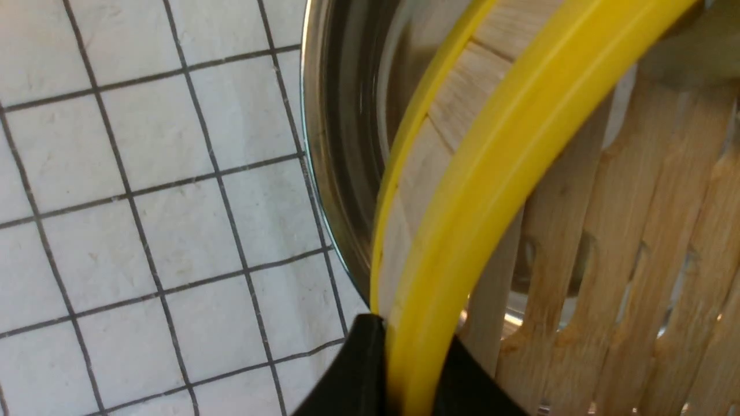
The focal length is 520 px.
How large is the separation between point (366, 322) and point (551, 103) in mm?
63

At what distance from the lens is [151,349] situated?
255mm

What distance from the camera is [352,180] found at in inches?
7.78

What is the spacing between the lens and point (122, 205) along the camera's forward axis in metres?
0.246

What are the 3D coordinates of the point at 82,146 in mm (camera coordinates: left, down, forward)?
(137, -33, 242)

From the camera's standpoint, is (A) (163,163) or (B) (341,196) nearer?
(B) (341,196)

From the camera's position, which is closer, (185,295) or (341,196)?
(341,196)

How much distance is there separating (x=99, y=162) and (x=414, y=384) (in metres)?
0.216

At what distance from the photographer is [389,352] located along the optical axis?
86 millimetres

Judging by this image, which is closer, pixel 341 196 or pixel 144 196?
pixel 341 196

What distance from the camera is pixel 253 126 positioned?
0.828ft

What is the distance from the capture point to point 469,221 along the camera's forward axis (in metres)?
0.068

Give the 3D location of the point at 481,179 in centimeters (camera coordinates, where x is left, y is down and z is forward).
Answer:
(-1.3, -0.5, 6.6)

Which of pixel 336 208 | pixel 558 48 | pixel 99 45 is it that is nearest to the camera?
pixel 558 48

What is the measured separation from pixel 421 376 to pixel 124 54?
22.6cm

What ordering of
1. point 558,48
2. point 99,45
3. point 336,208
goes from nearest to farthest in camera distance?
1. point 558,48
2. point 336,208
3. point 99,45

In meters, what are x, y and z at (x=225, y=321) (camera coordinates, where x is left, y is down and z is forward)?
(0.077, 0.051, 0.259)

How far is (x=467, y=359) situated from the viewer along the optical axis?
95mm

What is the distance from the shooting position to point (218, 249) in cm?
25.5

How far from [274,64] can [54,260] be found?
0.137m

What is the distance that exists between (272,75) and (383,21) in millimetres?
77

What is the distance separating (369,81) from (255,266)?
112 millimetres

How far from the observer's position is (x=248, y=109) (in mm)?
251
